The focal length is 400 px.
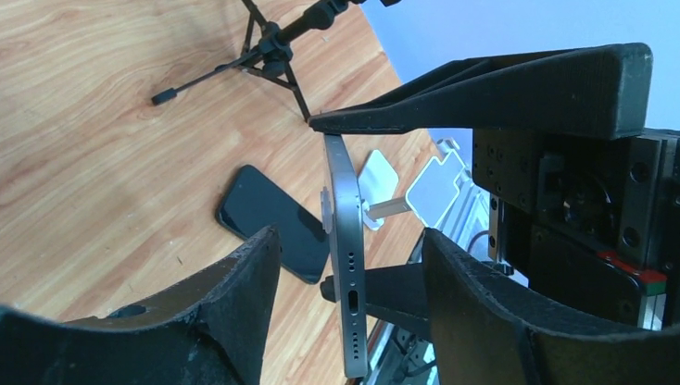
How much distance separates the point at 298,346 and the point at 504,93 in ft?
1.24

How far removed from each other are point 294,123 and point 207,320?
0.43m

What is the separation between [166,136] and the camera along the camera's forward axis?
1.213ft

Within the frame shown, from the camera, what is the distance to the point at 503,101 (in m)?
0.12

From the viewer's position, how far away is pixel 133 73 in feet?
1.18

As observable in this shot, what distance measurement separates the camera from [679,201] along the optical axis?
107 millimetres

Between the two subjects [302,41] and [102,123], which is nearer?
[102,123]

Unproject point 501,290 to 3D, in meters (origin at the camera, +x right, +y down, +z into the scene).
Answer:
(0.036, 0.022, 0.088)

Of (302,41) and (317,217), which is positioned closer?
(317,217)

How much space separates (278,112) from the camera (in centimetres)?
47.2

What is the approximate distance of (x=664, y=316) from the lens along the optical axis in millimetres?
112

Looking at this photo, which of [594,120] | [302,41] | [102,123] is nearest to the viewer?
[594,120]

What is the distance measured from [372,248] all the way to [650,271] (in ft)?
1.45

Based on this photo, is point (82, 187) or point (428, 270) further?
point (82, 187)

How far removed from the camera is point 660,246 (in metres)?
0.11

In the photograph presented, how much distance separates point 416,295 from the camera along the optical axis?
17.9 centimetres

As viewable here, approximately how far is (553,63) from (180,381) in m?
0.11

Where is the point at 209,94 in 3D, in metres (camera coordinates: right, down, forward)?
(-0.132, -0.099, 0.410)

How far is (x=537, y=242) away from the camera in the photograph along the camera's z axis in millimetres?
151

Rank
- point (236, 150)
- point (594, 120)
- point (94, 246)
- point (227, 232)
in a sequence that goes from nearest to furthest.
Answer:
point (594, 120)
point (94, 246)
point (227, 232)
point (236, 150)

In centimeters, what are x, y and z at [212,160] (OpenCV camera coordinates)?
(-12.5, -3.2, 39.9)

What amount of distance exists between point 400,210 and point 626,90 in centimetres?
40.5

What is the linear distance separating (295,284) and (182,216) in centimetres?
14.4
